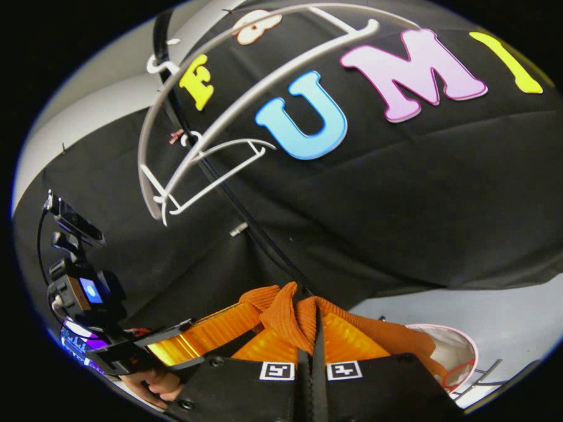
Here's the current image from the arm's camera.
distance from camera to the surface at (383,111): 44.0 cm
depth at the surface at (398,277): 84.9 cm
point-to-point distance the surface at (398,277)–the surface at (414,311): 27.2 cm
dist the surface at (317,288) to the surface at (293,272): 22.0 cm
Euclidean distance the surface at (383,111) to the surface at (451,128): 20.1 cm
the surface at (293,272) depth: 116.0 cm
